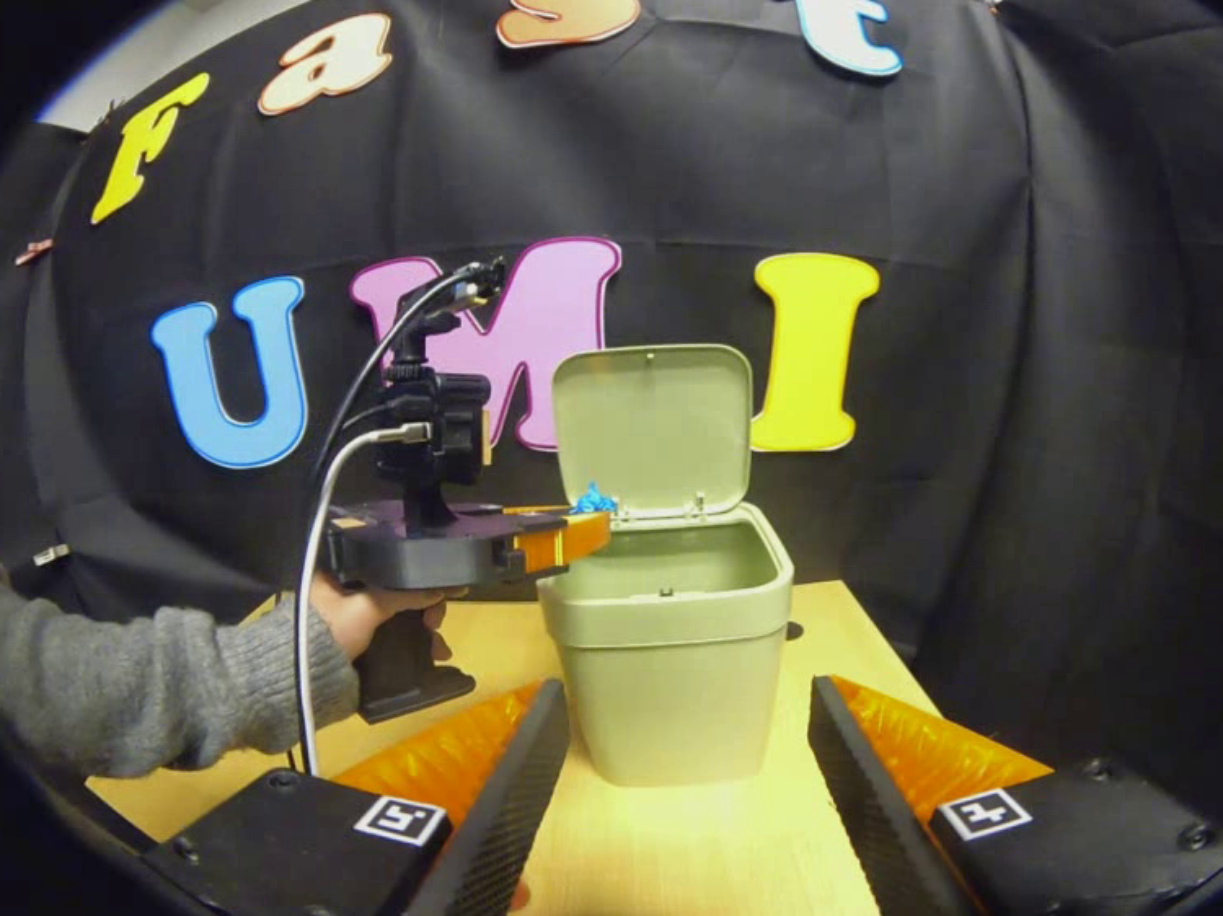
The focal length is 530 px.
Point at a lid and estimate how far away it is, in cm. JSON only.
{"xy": [649, 403], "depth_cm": 49.4}
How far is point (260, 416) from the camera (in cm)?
56.9
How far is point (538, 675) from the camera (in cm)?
63.1
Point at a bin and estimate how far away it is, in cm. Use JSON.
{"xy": [671, 607], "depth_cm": 35.7}
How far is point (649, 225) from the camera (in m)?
0.56
